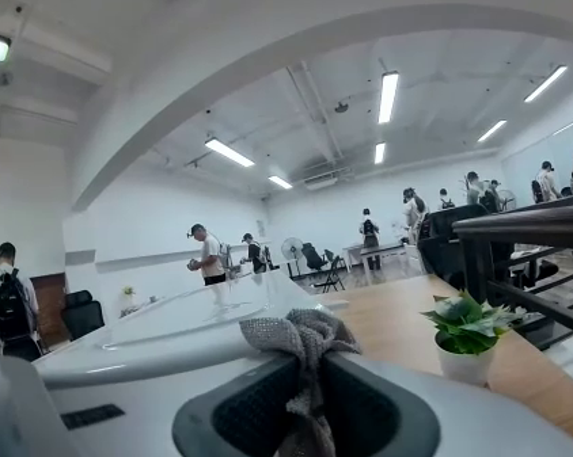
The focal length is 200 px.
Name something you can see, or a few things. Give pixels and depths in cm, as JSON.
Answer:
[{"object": "grey knitted cloth", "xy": [298, 343], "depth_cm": 9.1}]

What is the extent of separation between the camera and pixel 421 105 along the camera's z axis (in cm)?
326.5

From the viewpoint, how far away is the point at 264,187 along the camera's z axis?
5874 mm

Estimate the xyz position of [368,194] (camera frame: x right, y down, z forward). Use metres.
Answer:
(2.144, -0.930, 5.113)

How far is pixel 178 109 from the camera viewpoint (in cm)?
133.5

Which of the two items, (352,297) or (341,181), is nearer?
(352,297)

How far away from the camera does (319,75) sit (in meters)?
2.783

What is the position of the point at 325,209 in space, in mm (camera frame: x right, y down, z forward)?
(1028, -521, 5421)

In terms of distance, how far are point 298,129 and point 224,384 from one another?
14.695 feet

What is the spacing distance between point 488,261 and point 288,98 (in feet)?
11.623

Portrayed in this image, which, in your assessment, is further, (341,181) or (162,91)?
(341,181)

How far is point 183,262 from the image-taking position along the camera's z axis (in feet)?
12.230

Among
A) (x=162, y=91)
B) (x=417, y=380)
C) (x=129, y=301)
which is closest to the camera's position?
(x=417, y=380)

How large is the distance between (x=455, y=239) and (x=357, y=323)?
0.699 meters

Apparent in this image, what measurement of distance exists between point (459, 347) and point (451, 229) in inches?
35.03

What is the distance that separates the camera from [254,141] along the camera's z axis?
4.081 meters

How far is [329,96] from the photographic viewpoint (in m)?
3.265

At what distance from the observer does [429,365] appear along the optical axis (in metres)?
0.307
